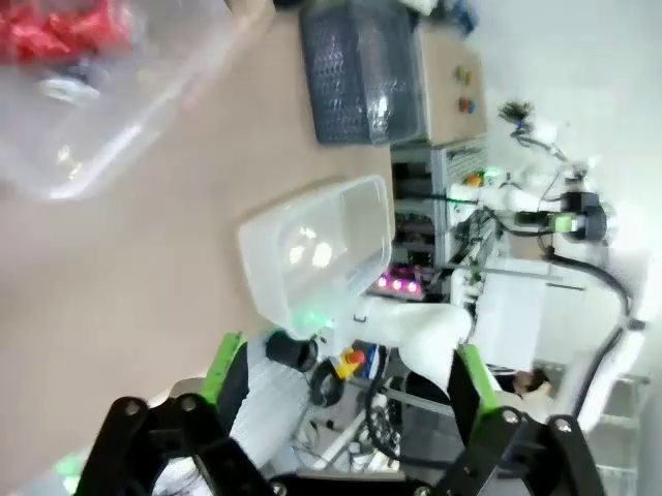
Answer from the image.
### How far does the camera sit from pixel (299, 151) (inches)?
26

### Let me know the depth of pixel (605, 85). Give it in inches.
78

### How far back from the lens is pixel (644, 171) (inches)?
78

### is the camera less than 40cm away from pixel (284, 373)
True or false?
False

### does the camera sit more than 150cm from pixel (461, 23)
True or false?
True

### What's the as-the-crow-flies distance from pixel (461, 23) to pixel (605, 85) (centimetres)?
117

